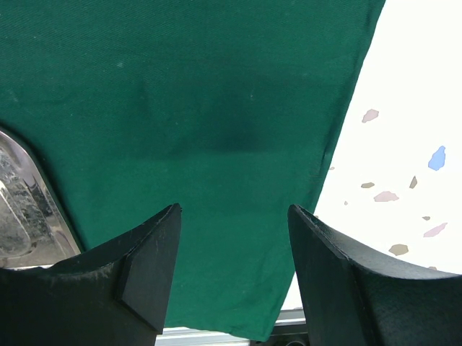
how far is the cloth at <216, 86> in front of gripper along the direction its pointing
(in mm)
It's 58 mm.
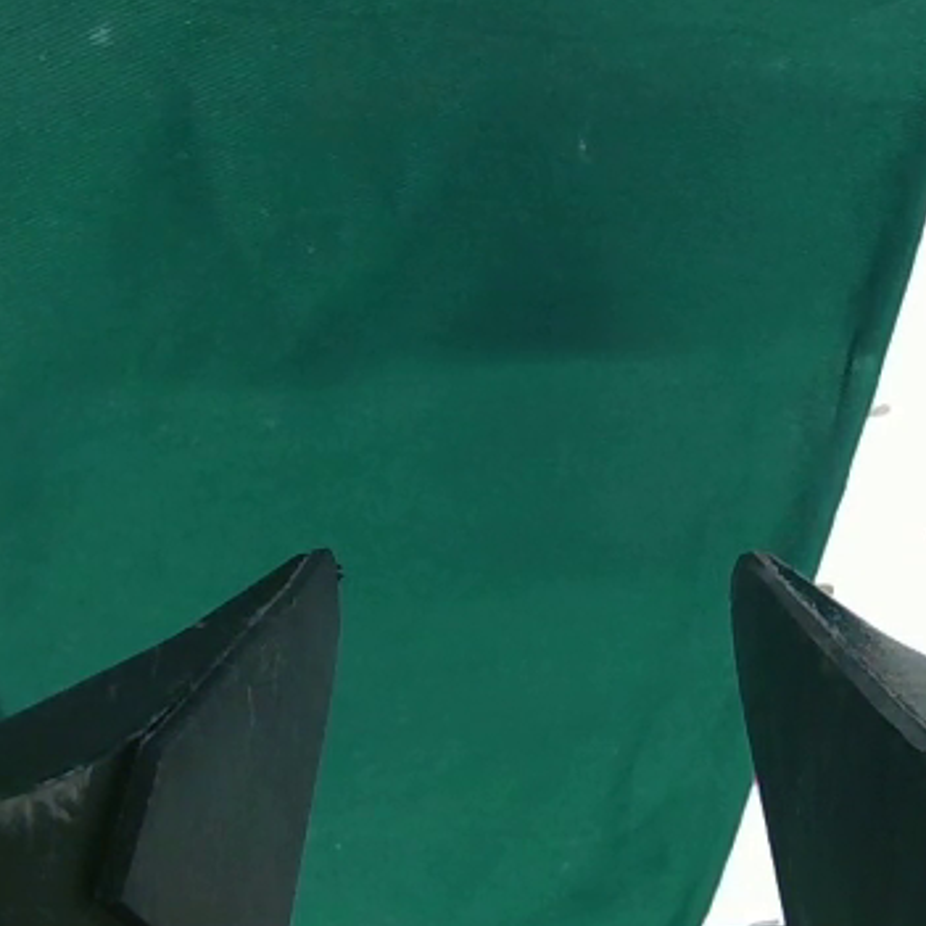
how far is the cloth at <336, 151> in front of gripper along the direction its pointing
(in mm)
It's 56 mm.
